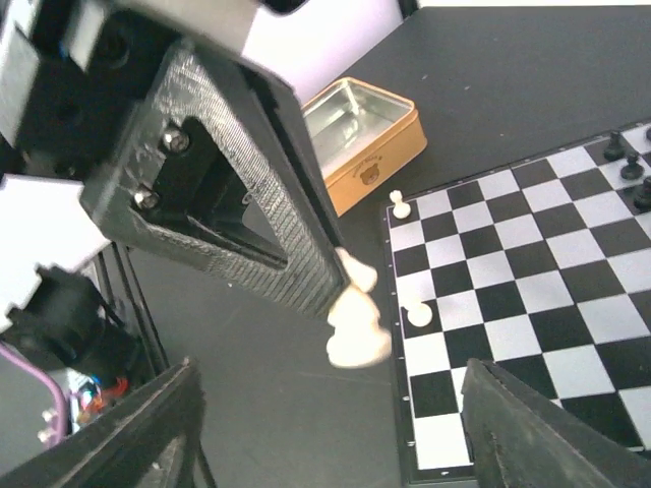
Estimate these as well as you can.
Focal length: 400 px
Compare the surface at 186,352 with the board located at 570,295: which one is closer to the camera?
board located at 570,295

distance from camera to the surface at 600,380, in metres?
0.248

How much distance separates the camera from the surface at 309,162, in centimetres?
12.2

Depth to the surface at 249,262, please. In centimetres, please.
11.2

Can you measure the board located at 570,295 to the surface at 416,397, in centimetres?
13.5

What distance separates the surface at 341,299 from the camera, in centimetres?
10.5

